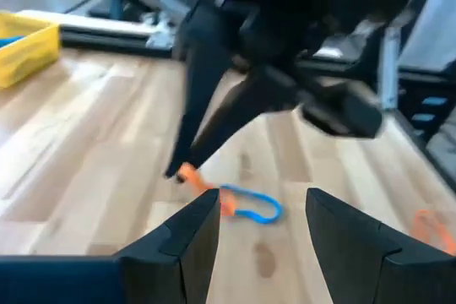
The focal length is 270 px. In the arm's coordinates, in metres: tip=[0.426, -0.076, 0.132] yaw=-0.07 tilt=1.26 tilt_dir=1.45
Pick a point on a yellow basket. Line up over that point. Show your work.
Yellow basket: at (0, 67)
Spot straight below the gripper: below the picture
Gap right in the picture ≈ -0.324 m
Gap up in the picture ≈ 0.283 m
Picture right, in the arm's axes = (cos(yaw), sin(yaw)) = (cos(-0.07), sin(-0.07)) = (0.998, -0.070)
Picture up, in the arm's axes = (-sin(yaw), cos(yaw)) = (0.070, 0.998)
Move = gap right * picture right + gap up * picture up = -0.324 * (0.998, -0.070) + 0.283 * (0.070, 0.998) = (-0.304, 0.305) m
New position = tip + move = (0.426, -0.076) + (-0.304, 0.305) = (0.122, 0.229) m
Distance to move = sqrt((-0.304)^2 + 0.305^2) = 0.431 m
Already lined up (within 0.02 m)? 0.431 >= 0.02, so no
